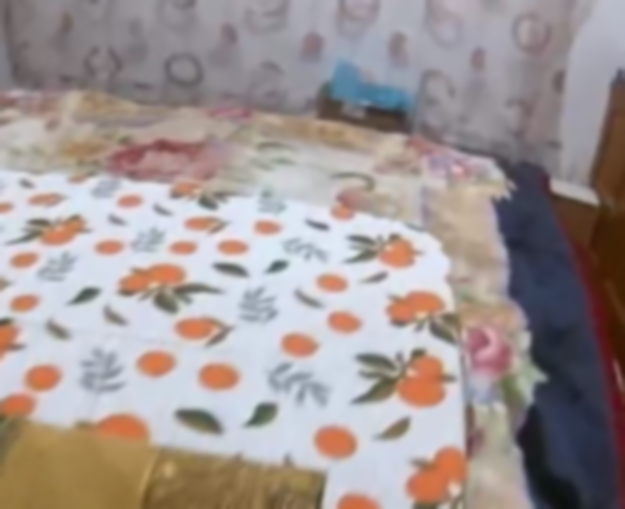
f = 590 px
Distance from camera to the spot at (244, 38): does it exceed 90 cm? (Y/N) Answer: Y.
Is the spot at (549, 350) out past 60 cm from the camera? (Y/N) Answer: Y.
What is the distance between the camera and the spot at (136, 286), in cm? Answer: It's 36.5 cm away.
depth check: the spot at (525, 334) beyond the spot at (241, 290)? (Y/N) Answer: Y.
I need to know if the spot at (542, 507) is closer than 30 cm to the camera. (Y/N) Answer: N.
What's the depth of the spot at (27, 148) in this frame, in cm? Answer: Looks like 123.4 cm.
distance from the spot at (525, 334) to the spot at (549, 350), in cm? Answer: The distance is about 4.3 cm.
